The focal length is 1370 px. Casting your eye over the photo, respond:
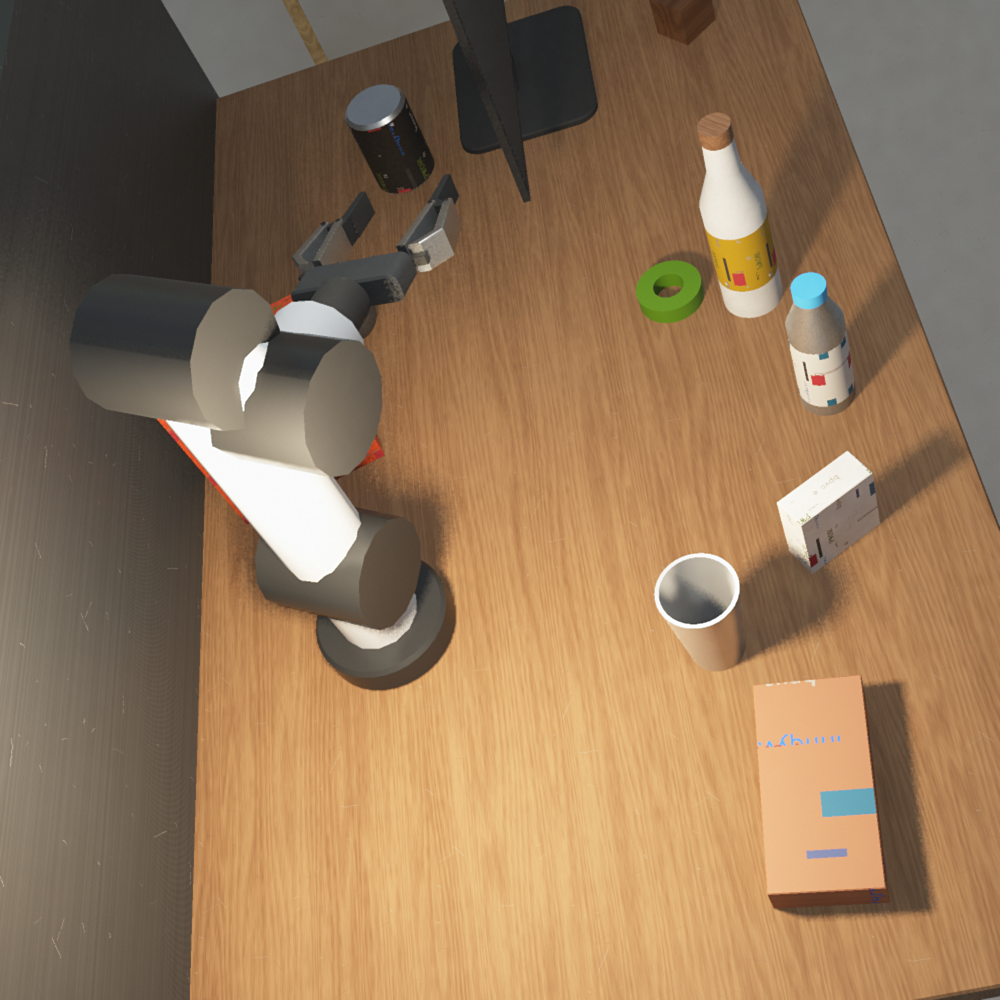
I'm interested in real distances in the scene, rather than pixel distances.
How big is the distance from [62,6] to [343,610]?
751 millimetres

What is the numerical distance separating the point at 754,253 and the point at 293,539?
0.529 m

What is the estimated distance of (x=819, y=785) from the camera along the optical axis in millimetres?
1064

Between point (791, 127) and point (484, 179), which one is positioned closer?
point (791, 127)

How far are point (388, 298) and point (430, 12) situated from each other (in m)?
2.419

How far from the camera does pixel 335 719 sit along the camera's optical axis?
1.272 meters

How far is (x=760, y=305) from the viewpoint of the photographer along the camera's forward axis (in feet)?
4.484

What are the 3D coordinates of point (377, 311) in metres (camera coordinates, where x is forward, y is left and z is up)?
(1.548, 0.138, 0.213)

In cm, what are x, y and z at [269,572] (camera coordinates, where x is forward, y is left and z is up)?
(118.3, 19.9, -6.3)

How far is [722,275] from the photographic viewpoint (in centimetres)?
134.6

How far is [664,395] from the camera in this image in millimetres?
1361

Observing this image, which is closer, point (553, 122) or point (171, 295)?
point (171, 295)

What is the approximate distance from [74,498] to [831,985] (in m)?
0.737

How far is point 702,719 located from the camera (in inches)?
45.77

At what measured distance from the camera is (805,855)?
3.405ft

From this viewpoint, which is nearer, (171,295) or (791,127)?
(171,295)

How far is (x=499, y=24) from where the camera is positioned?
1.553 m
